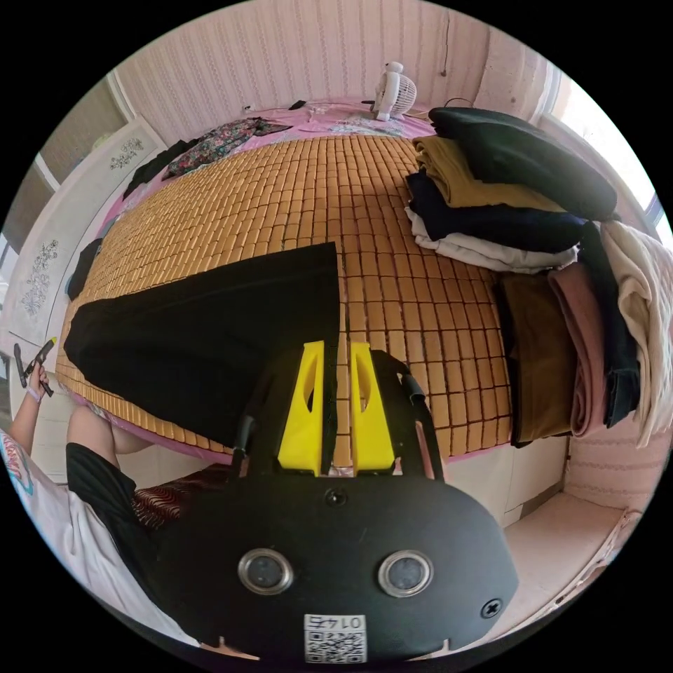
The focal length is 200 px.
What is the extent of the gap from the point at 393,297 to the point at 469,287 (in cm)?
11.8

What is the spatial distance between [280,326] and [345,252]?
5.39 inches

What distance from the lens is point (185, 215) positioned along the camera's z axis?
0.341m

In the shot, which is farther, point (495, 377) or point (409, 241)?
point (409, 241)

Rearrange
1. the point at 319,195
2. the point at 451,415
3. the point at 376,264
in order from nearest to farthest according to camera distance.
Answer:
the point at 451,415
the point at 376,264
the point at 319,195

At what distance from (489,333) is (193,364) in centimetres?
40.6

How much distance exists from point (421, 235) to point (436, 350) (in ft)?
0.538

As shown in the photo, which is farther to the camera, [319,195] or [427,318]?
[319,195]

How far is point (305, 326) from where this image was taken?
0.763 feet

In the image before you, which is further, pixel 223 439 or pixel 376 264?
pixel 376 264

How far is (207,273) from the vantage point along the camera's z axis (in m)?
0.267

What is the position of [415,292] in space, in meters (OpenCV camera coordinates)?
(0.101, -0.065, 0.242)

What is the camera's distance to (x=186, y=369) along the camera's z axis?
0.747ft

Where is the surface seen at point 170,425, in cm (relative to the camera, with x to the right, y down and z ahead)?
(-24.7, 12.2, 21.1)

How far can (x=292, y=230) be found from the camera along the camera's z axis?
281 millimetres

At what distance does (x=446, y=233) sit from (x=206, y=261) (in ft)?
1.228

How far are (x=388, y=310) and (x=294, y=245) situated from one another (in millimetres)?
170

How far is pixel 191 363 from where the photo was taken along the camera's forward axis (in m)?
0.229

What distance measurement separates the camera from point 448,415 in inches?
7.76

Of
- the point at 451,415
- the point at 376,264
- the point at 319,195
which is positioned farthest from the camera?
the point at 319,195

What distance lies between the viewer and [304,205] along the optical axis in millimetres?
302

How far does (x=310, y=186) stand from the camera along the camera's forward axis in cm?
31.7

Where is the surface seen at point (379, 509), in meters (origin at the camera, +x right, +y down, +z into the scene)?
(0.011, 0.044, 0.040)
